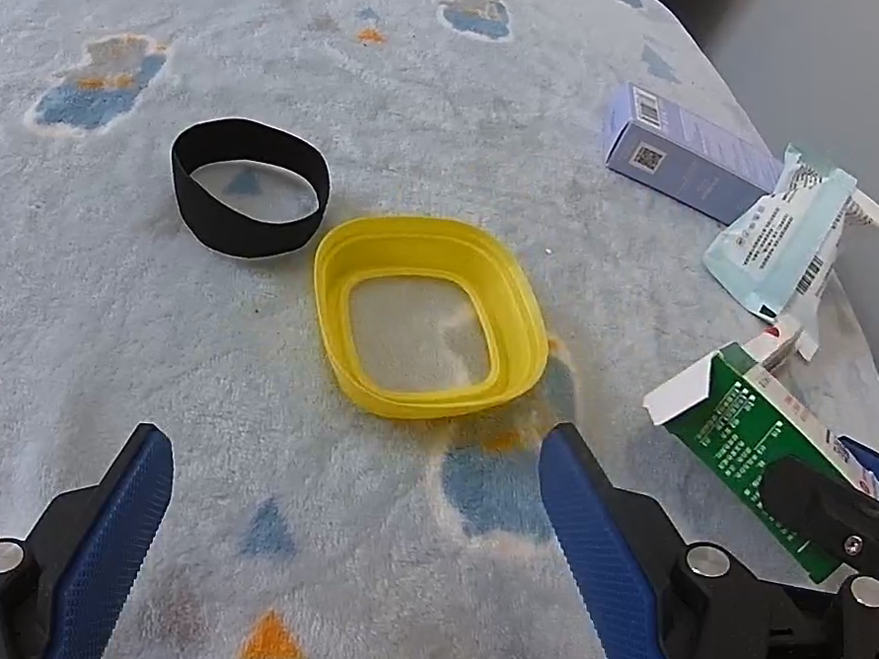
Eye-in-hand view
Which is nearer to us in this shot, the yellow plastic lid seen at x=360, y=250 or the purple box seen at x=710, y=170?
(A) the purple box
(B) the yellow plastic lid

(B)

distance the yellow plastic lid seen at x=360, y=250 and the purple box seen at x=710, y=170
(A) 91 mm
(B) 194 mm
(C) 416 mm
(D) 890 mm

(B)

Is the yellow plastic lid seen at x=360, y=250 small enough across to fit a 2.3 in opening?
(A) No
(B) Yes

(A)

